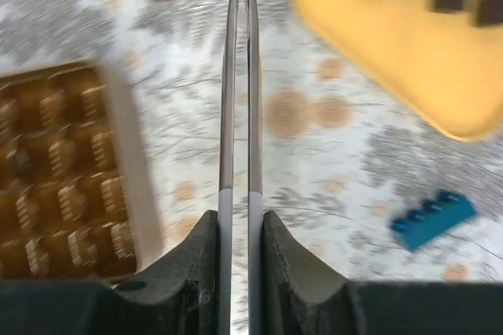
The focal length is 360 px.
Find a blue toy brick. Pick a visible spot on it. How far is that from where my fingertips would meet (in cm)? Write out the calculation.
Where the fingertips would meet: pixel (240, 219), depth: about 14.9 cm
Blue toy brick: pixel (444, 212), depth: about 29.7 cm
Forward = object depth - fingertip depth = 29.7 - 14.9 = 14.8 cm
Right of the fingertips: about 16.8 cm
Down from the fingertips: about 1.2 cm
Straight-line distance = sqrt(forward^2 + right^2 + down^2) = sqrt(14.8^2 + 16.8^2 + 1.2^2) = 22.4 cm
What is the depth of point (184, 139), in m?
0.34
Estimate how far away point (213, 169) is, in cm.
33.6
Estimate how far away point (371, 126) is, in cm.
32.8
